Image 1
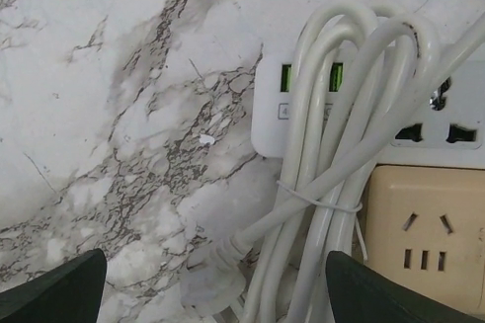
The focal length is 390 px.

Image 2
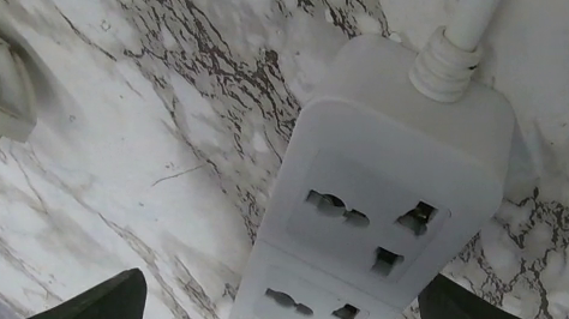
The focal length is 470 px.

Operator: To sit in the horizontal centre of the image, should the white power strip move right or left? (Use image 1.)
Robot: left
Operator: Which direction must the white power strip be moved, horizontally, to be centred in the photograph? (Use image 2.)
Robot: left
